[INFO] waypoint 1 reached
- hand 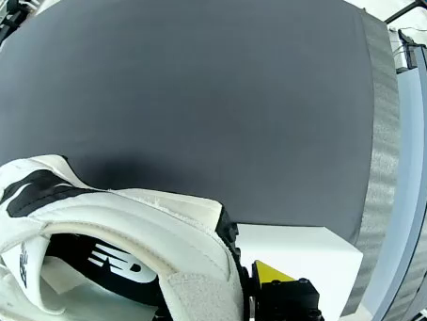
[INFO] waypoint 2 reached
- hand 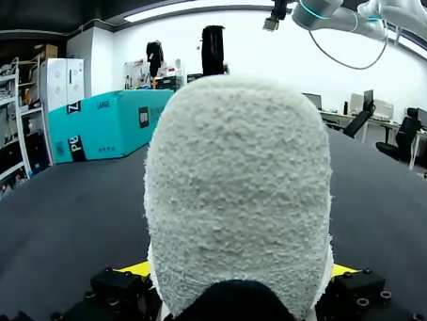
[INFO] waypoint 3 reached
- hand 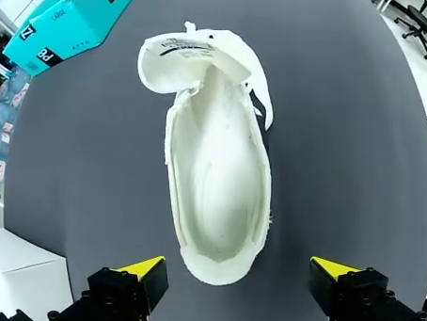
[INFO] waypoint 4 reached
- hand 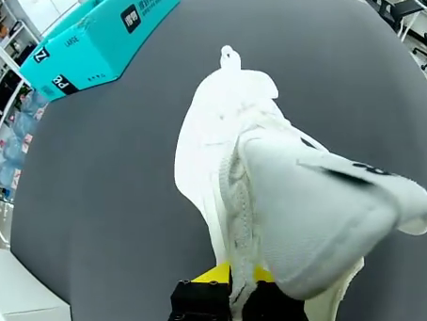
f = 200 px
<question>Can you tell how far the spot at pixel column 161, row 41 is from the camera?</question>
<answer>Roughly 0.373 meters.</answer>
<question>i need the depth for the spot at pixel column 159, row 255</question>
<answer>Roughly 0.200 meters.</answer>
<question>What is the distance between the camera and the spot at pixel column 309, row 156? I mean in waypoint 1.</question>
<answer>Roughly 0.367 meters.</answer>
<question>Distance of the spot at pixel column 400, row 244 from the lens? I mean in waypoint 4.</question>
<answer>Roughly 0.145 meters.</answer>
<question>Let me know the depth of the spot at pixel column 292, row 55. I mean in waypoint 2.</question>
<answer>Roughly 2.756 meters.</answer>
